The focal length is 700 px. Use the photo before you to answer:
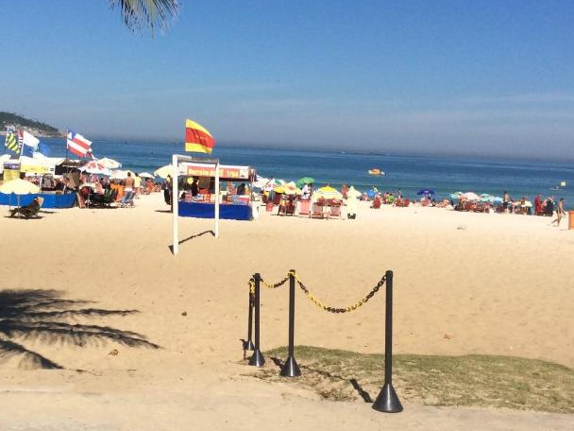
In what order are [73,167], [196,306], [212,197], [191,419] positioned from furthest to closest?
[73,167] → [212,197] → [196,306] → [191,419]

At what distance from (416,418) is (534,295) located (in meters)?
7.50

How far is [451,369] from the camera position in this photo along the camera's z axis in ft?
21.8

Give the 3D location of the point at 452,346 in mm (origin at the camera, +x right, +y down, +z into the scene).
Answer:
(1990, 1576, 8564)

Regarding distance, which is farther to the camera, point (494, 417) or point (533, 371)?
point (533, 371)

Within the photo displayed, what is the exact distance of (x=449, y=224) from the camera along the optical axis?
85.2ft

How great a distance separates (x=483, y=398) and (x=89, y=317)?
5.17 meters

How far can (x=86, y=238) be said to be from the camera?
54.6 ft

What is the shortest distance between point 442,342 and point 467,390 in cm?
277

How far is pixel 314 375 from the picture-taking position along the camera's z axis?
6.41 metres

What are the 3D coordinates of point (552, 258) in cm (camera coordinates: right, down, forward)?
(605, 98, 1631)

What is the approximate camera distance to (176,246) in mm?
14529

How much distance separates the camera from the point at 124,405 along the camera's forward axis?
4896mm

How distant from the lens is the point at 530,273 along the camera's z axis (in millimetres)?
14071

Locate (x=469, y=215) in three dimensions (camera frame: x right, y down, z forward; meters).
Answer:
(8.89, -0.03, 34.66)

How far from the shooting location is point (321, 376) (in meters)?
6.36

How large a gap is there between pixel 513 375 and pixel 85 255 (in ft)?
32.0

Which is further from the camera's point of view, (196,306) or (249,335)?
(196,306)

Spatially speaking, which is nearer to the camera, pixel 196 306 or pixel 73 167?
pixel 196 306

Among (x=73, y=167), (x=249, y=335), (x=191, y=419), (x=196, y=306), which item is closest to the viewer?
(x=191, y=419)

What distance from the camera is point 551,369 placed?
7.06 m

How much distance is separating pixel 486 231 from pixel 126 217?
11.4 metres

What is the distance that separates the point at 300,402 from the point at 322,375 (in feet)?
3.35
